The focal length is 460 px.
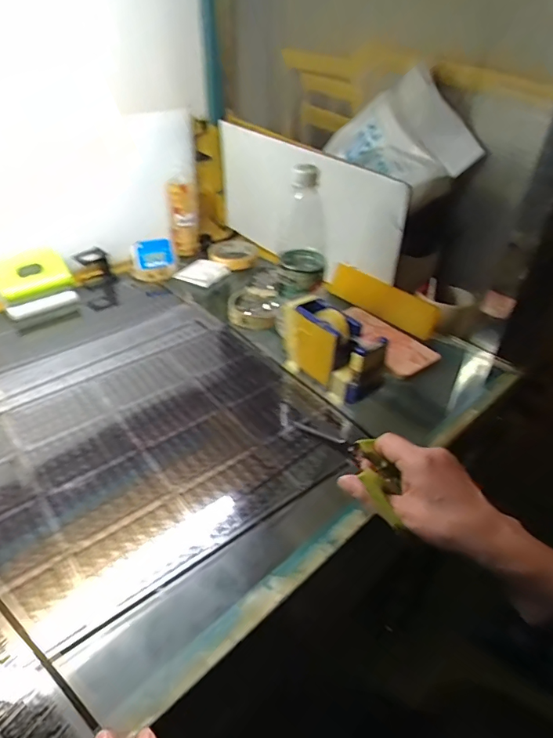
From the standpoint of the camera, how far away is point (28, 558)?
15.26 inches

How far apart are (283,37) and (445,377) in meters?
0.73

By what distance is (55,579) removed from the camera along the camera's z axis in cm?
37.5

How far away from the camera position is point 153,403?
54.5cm

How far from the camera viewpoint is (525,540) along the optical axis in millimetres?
358

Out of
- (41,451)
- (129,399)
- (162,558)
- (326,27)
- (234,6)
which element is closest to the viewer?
(41,451)

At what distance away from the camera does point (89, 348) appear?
63.8 cm

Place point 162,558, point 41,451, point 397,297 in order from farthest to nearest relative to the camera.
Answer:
point 397,297 > point 162,558 > point 41,451

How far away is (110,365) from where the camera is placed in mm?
598

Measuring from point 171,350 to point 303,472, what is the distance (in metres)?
0.27

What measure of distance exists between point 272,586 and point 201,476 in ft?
0.43

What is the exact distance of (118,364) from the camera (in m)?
0.60

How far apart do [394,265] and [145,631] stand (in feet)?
1.90

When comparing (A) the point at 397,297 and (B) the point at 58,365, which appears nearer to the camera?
(B) the point at 58,365

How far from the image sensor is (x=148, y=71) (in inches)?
32.46

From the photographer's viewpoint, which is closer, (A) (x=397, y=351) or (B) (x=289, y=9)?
(A) (x=397, y=351)

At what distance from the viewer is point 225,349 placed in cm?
63.8

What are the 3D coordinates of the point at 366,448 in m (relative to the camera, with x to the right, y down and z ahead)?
(0.079, 0.069, 0.401)

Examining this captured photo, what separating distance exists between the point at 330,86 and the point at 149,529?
896 millimetres

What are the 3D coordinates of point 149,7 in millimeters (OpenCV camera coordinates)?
(-212, -602, 765)

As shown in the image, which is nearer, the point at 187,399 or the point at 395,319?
the point at 187,399

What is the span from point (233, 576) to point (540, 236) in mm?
653

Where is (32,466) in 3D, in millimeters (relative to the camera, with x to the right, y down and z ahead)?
(-249, 99, 469)
